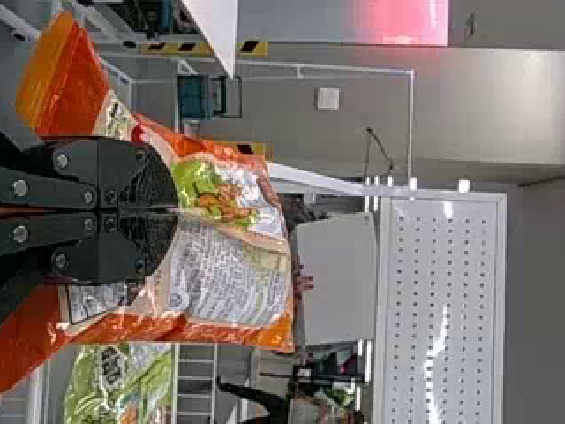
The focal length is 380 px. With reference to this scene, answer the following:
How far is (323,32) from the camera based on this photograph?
7.434ft

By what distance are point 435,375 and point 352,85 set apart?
191.6 cm

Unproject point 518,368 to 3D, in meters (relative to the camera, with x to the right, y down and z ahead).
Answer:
(1.717, 1.140, 2.666)

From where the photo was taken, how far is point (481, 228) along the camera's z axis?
22.28 inches

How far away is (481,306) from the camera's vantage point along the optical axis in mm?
565

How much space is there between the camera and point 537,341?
2465 mm

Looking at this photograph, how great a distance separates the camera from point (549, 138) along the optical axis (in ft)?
6.75

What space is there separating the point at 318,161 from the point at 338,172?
0.19 m

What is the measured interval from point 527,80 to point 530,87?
0.151 feet

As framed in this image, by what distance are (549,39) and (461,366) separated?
2.91 metres

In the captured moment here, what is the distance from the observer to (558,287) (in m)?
2.28

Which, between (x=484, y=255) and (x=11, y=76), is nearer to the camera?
(x=484, y=255)

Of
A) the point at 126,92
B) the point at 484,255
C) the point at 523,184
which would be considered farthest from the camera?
the point at 523,184

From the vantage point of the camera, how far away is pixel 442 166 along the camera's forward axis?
91.28 inches

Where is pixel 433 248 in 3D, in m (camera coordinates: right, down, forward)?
(0.231, 0.055, 0.571)

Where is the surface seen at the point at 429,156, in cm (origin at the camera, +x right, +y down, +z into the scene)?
(84.4, -31.9, 213.5)

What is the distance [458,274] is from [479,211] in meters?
0.10

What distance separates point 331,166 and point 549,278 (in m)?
1.61

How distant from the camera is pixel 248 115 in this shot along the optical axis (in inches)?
88.62

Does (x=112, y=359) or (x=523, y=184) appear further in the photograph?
(x=523, y=184)

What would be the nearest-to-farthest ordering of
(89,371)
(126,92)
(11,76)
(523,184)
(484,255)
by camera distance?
(89,371) < (484,255) < (11,76) < (126,92) < (523,184)

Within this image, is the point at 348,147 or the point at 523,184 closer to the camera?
the point at 348,147

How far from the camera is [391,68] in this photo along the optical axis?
219.4cm
